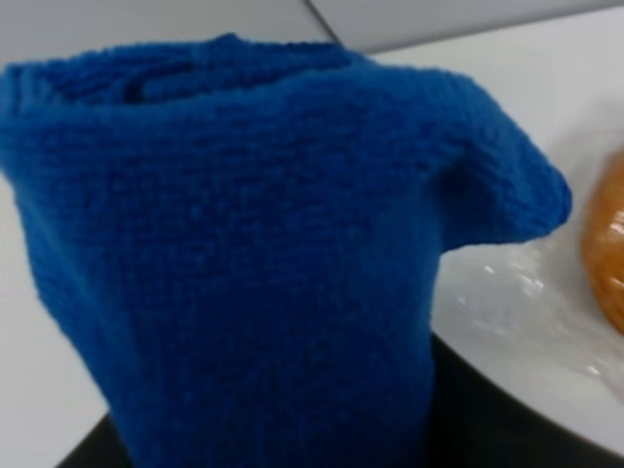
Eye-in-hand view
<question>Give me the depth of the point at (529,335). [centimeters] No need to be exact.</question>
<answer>22 cm</answer>
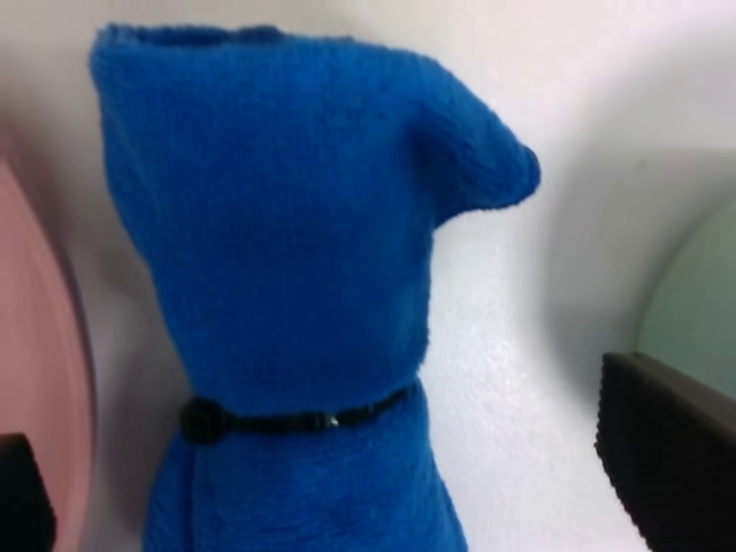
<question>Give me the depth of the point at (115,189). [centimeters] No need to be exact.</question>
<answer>12 cm</answer>
